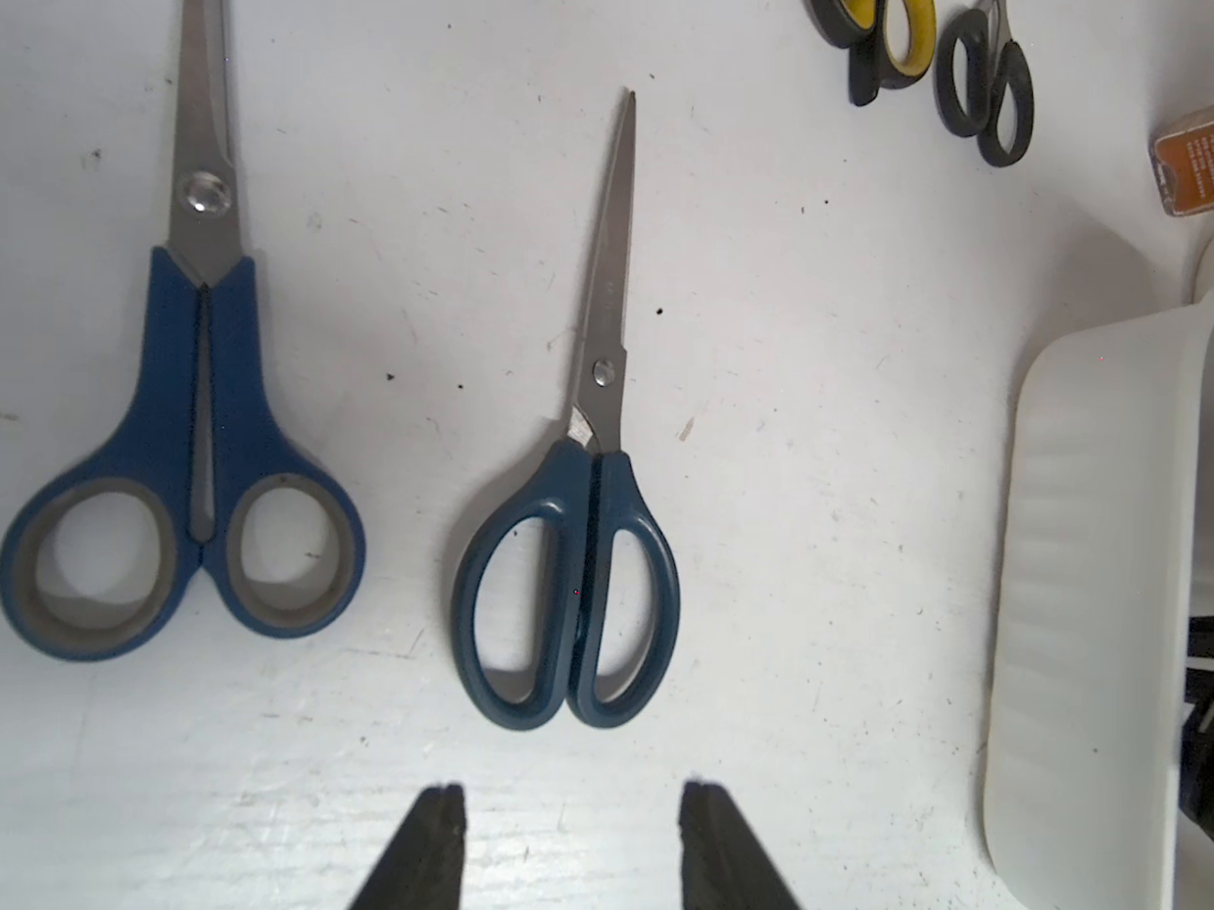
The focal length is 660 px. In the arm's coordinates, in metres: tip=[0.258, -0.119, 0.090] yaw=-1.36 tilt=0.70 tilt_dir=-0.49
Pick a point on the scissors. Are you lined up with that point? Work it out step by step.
Scissors: at (205, 301)
Going straight down, the gripper lands at: (423, 664)
Gap right in the picture ≈ -0.049 m
Gap up in the picture ≈ 0.080 m
Picture right, in the arm's axes = (cos(yaw), sin(yaw)) = (cos(-1.36), sin(-1.36)) = (0.209, -0.978)
Picture up, in the arm's axes = (-sin(yaw), cos(yaw)) = (0.978, 0.209)
Move = gap right · picture right + gap up · picture up = -0.049 · (0.209, -0.978) + 0.080 · (0.978, 0.209) = (0.068, 0.065) m
New position = tip + move = (0.258, -0.119) + (0.068, 0.065) = (0.326, -0.054) m
Distance to move = √(0.068² + 0.065²) = 0.094 m
Lined up (within 0.02 m)? 0.094 ≥ 0.02, so no
